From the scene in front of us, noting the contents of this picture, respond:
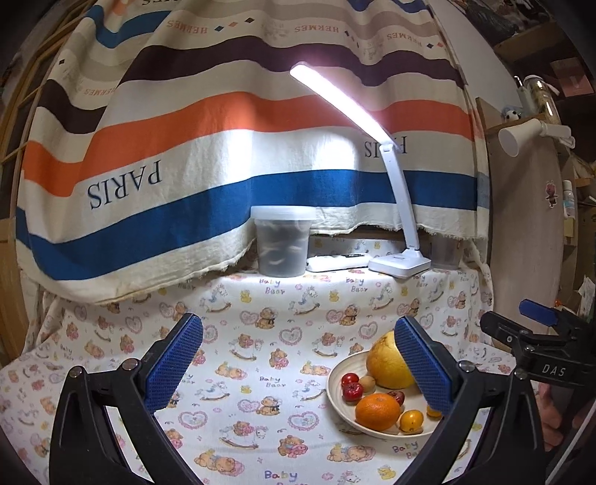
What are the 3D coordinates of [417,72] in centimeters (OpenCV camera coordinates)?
(23.7, -34.7, 30.0)

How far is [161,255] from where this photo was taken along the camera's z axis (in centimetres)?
26.8

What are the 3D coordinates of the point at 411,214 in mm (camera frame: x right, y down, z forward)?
(213, -65, 383)

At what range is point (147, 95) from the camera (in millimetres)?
226

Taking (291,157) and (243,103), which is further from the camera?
(291,157)

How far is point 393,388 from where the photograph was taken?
246 mm

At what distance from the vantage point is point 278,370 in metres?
0.320

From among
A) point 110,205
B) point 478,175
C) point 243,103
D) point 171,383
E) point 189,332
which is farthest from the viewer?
point 478,175

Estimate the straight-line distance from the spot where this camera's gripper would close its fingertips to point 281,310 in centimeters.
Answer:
21.0

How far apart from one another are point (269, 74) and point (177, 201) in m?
0.283

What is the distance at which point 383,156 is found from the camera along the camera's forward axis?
344mm

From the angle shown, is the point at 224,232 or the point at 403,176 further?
the point at 403,176

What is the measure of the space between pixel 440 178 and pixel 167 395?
449mm

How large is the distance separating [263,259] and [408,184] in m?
0.289

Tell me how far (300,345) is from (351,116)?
36.0 centimetres

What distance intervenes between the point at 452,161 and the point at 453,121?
8.2 cm

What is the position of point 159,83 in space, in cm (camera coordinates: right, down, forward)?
(-20.9, -25.2, 23.3)

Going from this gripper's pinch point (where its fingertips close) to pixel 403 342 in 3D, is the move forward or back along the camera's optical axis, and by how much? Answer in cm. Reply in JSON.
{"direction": "back", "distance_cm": 3.6}

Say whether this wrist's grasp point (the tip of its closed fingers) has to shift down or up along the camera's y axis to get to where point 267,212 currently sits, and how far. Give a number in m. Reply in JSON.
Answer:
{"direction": "up", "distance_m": 0.087}

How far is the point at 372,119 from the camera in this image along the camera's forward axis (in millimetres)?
280

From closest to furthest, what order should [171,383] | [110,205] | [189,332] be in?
[171,383]
[189,332]
[110,205]

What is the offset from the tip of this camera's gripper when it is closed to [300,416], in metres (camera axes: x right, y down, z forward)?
(0.004, 0.167, 0.093)

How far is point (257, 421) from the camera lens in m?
0.210

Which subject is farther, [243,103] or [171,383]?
[243,103]

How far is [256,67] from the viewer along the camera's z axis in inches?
11.43

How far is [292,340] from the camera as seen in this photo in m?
0.344

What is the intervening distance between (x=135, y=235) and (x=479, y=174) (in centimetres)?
57.1
